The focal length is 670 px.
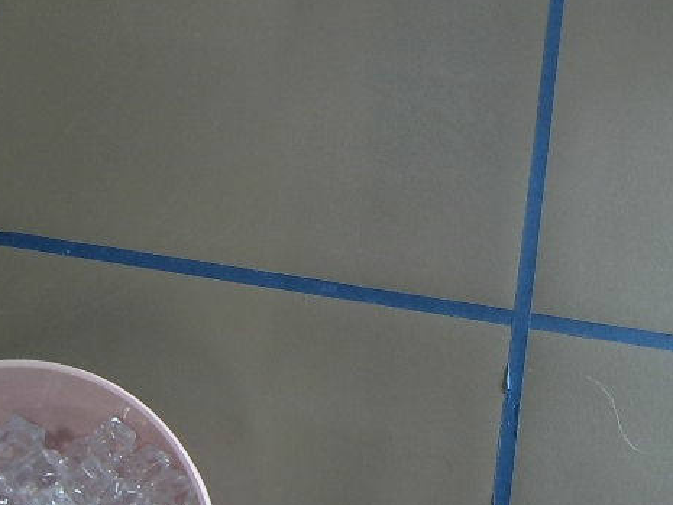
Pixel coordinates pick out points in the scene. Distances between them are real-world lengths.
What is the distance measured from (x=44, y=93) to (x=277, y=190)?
0.583 ft

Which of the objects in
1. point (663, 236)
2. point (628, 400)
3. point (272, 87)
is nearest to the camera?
point (628, 400)

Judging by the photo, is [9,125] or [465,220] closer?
[465,220]

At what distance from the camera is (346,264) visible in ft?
1.394

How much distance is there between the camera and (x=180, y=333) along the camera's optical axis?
1.368ft

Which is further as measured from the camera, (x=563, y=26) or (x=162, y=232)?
(x=563, y=26)

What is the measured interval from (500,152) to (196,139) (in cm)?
20.3

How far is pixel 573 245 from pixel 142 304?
0.901 feet

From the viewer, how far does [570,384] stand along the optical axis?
39.3 cm

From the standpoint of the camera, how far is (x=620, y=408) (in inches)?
15.22

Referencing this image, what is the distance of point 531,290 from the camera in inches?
16.22

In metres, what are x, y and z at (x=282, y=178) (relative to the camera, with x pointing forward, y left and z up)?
(0.445, 0.035, 0.048)

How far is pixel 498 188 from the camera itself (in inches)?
17.10

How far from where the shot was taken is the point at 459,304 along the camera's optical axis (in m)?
0.412

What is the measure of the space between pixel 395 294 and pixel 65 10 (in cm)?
31.3

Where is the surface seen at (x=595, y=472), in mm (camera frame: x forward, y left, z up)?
(377, -150, -128)

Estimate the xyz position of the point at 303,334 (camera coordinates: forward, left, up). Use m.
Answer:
(0.412, 0.020, -0.051)

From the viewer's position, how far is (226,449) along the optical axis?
393 millimetres

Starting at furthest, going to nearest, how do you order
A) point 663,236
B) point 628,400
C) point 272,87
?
1. point 272,87
2. point 663,236
3. point 628,400

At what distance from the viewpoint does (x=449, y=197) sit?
435 millimetres

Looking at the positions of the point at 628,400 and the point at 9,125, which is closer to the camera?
the point at 628,400

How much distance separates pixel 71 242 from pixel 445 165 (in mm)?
247

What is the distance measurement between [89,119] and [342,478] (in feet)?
0.954
